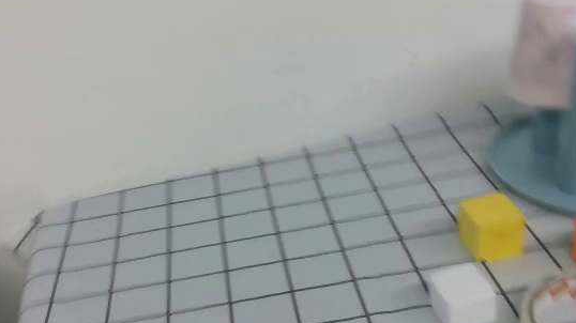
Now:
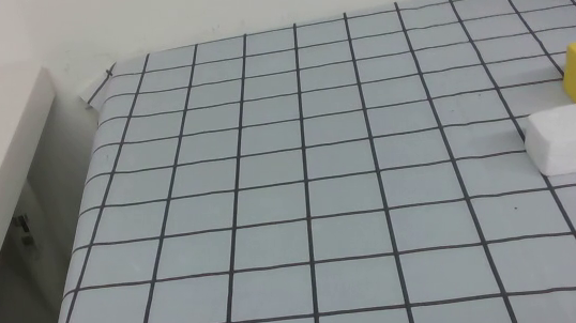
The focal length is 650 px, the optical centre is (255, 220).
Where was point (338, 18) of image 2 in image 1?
[254, 164]
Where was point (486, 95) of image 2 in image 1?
[392, 246]
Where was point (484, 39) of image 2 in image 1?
[386, 185]
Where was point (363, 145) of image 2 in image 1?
[285, 300]
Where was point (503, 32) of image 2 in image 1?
[403, 179]
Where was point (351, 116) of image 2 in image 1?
[273, 267]
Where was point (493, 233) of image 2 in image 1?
out of view
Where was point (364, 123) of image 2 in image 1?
[285, 276]
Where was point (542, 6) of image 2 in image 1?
[434, 151]
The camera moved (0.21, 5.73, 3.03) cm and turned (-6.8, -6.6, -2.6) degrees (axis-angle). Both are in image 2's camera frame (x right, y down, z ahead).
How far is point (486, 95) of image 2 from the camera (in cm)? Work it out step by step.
In image 1: (392, 246)
Lens distortion: small
Corrected for the turn = (392, 246) rotated by (6.8, 6.6, 2.6) degrees = (473, 176)
Shift in y = 176 - 95 = 81 px
Pixels from centre = 176 - 220 = -44 px
Depth = (focal length * move down - pixels from centre * move ahead) / shift = (650 * 5.73 - (-44) * 3.03) / 81 = (3724.5 - (-133.32)) / 81 = 3857.82 / 81 = 47.6 cm
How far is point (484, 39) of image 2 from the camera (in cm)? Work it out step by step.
In image 1: (386, 185)
Lens distortion: small
Corrected for the turn = (386, 185) rotated by (6.8, 6.6, 2.6) degrees = (472, 112)
Shift in y = 112 - 39 = 73 px
Pixels from centre = 112 - 220 = -108 px
Depth = (focal length * move down - pixels from centre * move ahead) / shift = (650 * 5.73 - (-108) * 3.03) / 73 = (3724.5 - (-327.24)) / 73 = 4051.74 / 73 = 55.5 cm
